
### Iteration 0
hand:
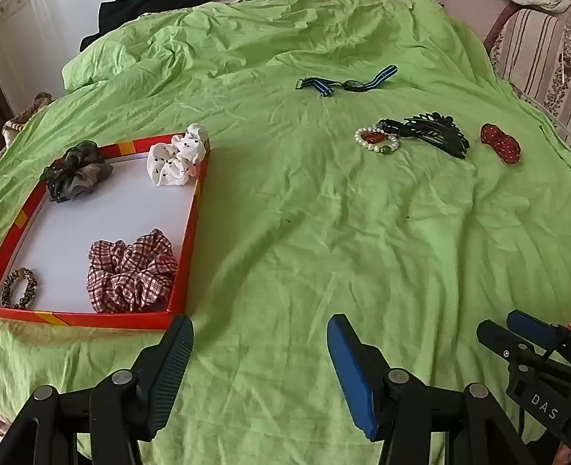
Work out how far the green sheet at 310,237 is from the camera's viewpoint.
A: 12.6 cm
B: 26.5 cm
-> B
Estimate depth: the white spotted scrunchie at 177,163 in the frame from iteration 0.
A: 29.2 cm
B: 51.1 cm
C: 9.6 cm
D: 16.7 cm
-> A

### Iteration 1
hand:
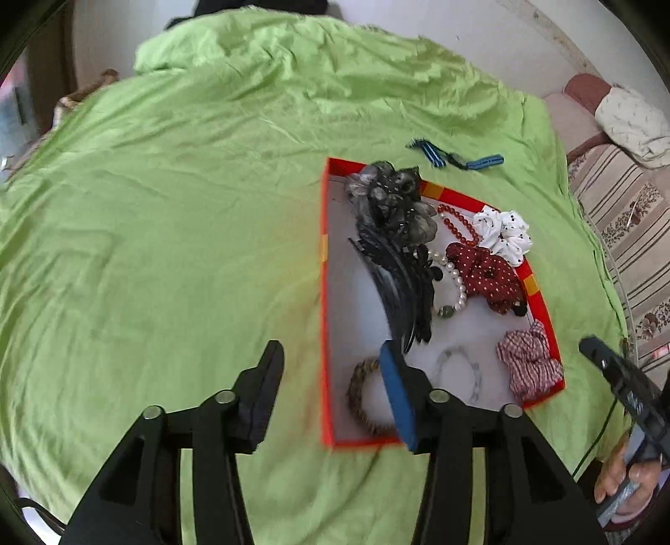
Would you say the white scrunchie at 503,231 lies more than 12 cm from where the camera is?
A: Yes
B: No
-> A
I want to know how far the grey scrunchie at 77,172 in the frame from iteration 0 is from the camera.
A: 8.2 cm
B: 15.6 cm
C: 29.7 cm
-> C
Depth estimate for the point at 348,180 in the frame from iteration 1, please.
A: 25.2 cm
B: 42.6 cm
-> A
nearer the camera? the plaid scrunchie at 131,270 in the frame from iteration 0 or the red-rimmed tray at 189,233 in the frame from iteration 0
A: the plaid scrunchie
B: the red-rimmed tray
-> A
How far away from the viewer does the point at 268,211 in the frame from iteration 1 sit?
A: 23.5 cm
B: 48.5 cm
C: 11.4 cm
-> A
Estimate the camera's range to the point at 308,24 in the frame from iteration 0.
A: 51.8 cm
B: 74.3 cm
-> A
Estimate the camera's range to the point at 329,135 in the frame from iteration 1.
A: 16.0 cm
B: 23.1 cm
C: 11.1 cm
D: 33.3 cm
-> D
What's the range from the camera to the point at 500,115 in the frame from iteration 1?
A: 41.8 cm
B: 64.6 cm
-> A
